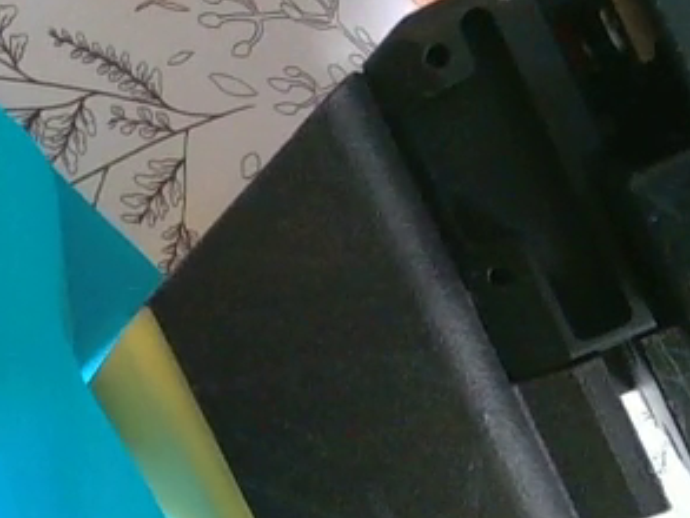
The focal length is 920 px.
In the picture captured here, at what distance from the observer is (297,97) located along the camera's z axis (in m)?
0.203

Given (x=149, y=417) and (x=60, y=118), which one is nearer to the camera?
(x=149, y=417)

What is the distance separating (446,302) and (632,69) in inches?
1.23

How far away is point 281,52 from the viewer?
0.202m

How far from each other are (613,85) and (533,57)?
0.035 feet

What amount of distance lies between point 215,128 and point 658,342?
0.345ft

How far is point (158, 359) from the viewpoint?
110 mm

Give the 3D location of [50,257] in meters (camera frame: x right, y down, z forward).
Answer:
(-0.052, 0.000, 0.157)

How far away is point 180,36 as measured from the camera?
185 millimetres

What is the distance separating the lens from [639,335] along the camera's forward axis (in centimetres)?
11.0

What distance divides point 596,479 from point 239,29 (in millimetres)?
124

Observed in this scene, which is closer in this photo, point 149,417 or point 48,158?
point 149,417

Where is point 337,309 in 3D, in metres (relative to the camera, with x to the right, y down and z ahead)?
(-0.001, 0.006, 0.106)

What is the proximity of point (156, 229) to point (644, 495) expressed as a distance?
101mm

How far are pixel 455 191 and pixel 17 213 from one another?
0.082 m

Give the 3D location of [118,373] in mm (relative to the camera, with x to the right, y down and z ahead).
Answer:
(-30, 15, 117)

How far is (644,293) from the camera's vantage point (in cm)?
10.8

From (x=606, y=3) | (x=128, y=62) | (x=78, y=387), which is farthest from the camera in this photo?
(x=128, y=62)

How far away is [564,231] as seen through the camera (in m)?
0.109

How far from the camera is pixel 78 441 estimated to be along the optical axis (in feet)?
0.507

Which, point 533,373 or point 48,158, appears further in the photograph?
point 48,158

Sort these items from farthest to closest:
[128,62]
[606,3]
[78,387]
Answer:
[128,62]
[78,387]
[606,3]

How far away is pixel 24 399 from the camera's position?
0.150 m
